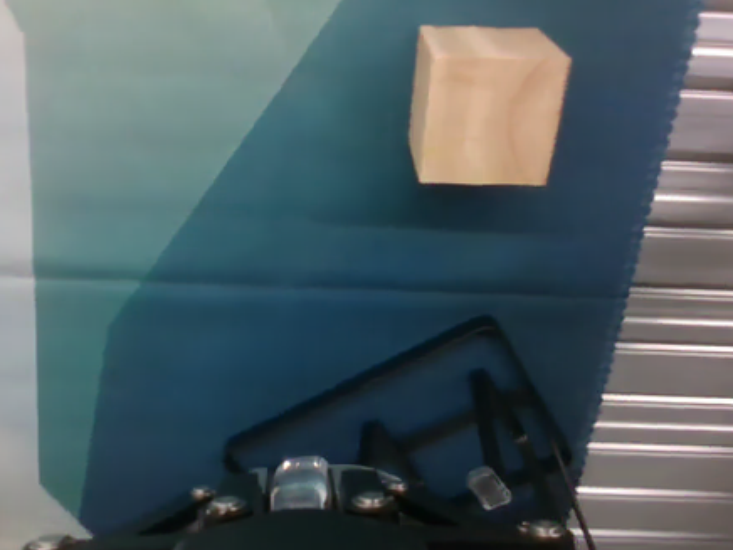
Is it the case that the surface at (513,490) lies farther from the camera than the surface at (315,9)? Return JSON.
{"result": true}
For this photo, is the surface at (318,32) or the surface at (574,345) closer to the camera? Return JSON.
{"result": "surface at (318,32)"}
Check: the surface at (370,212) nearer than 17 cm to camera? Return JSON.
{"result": false}
